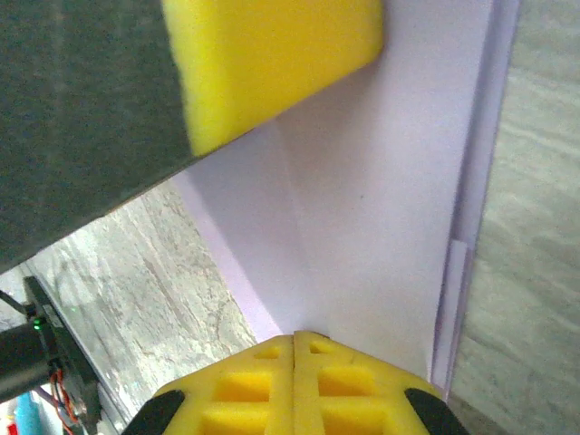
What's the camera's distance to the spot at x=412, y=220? 6.6 cm.
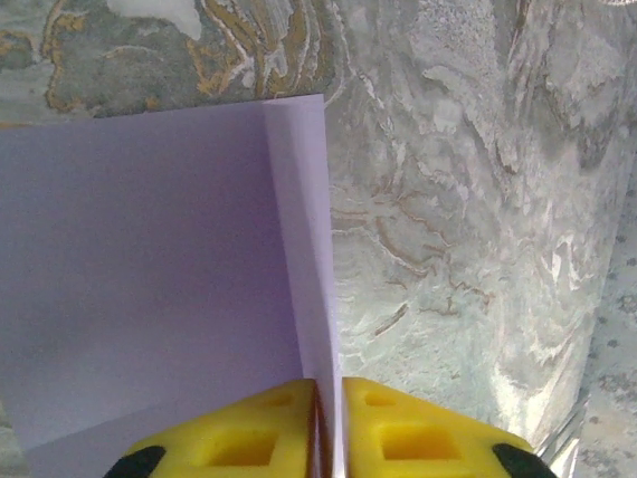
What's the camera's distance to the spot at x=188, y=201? 10.7 cm.
